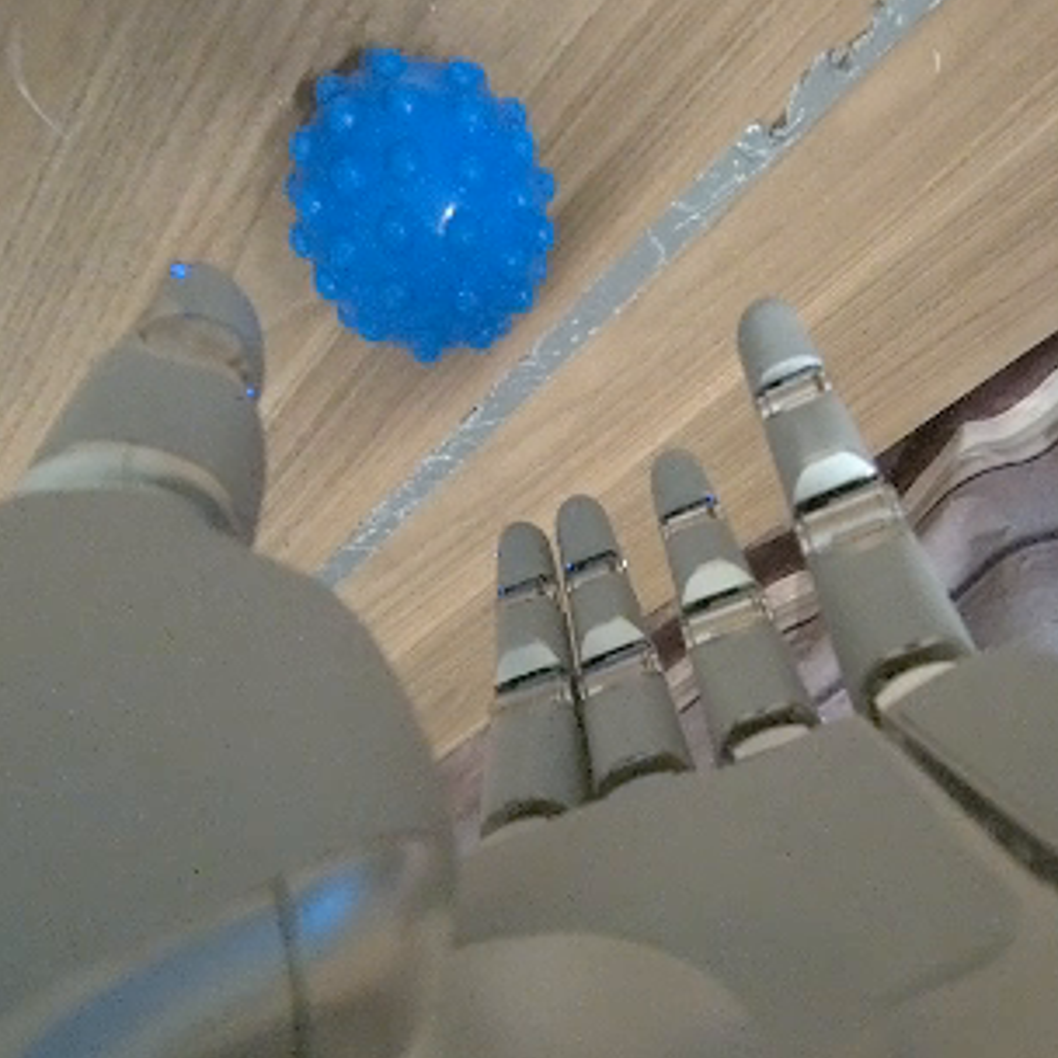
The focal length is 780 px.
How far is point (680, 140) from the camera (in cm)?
23.5
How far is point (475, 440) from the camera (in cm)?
31.9
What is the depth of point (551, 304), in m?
0.271
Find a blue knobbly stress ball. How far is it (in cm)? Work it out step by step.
Position in the image: (419, 186)
Opposite edges: (294, 205), (544, 205)
Apparent size = 544 - 294 = 250 px
Physical size ≈ 5.4 cm
Distance = focal length · physical size / apparent size = 780 · 5.4 / 250 = 16.8 cm
